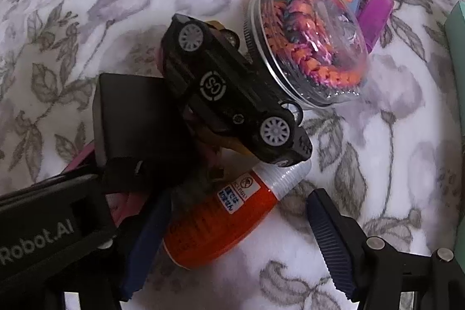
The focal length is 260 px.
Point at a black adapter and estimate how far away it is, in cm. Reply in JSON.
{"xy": [137, 118], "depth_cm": 10.0}
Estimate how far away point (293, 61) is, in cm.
9.8
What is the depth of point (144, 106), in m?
0.106
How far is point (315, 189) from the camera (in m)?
0.110
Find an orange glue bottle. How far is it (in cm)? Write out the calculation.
Pixel: (219, 216)
Opposite edges: (221, 185), (255, 228)
Apparent size = sqrt((255 - 221)**2 + (228 - 185)**2) = 55 px
True size ~ 2.3 cm
Depth = focal length * true size / apparent size = 260 * 2.3 / 55 = 10.9 cm
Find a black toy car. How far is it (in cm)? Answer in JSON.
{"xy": [232, 89], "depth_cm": 8.5}
